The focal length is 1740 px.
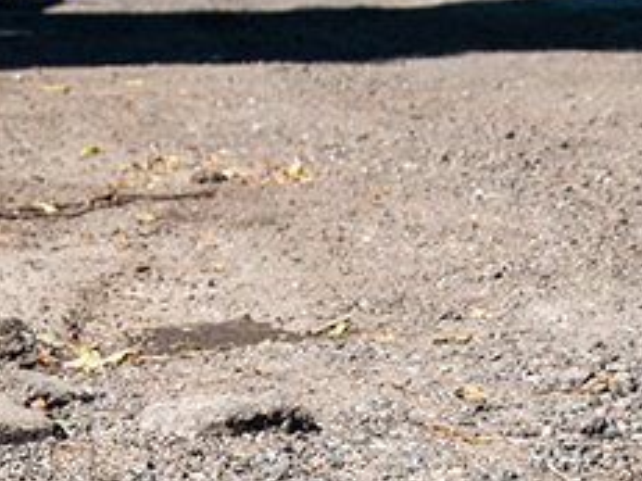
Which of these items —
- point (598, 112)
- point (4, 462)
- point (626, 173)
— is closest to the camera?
point (4, 462)

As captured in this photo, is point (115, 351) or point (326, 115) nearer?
point (115, 351)

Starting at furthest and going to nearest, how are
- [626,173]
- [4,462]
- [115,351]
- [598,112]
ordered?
1. [598,112]
2. [626,173]
3. [115,351]
4. [4,462]

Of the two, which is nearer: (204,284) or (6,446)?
(6,446)

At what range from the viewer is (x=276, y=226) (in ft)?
14.1

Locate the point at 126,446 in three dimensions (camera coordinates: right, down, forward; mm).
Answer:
(-309, 326, 2758)

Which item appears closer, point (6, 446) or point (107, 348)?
point (6, 446)

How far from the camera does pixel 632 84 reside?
6127 millimetres

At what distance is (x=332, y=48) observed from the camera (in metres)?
8.01

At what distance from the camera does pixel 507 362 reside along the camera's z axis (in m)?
3.22

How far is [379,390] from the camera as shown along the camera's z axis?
3.06 metres

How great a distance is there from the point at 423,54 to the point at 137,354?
4431mm

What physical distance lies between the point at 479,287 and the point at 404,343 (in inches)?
16.5

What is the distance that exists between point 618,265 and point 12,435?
63.4 inches

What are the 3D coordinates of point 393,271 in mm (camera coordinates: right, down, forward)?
(160, 68, 3881)

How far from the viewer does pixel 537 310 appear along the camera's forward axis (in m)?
3.55

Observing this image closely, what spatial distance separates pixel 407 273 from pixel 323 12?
24.4ft

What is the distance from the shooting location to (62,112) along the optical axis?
5.84m

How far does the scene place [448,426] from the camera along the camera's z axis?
286cm

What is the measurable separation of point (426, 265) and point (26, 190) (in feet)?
4.24

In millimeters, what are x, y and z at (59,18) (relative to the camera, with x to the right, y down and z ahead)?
(-1550, -1319, 10291)

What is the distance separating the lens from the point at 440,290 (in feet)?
12.2

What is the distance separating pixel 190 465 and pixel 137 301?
1.04 metres
